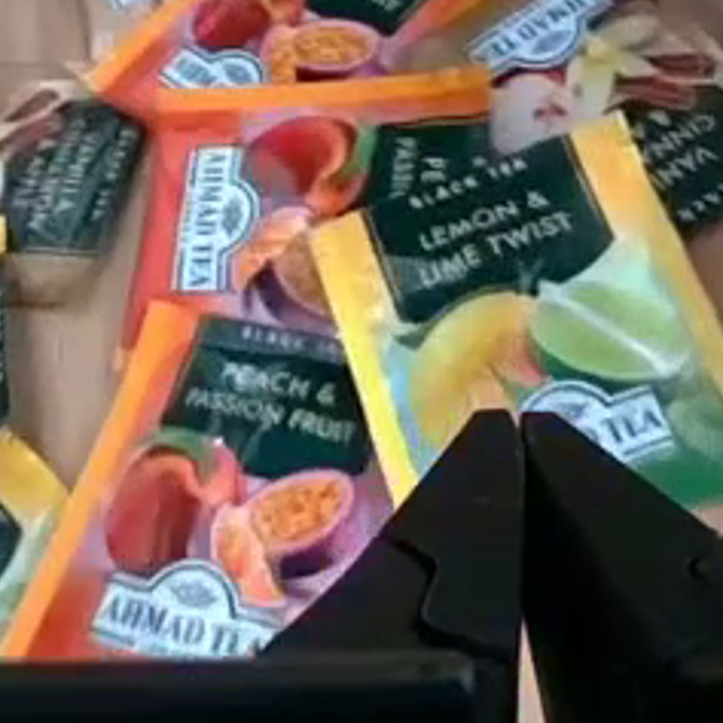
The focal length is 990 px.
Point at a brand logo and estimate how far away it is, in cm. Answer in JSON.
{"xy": [169, 617], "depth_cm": 17.3}
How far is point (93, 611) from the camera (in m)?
0.176
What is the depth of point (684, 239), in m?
0.188
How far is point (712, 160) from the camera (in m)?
0.193
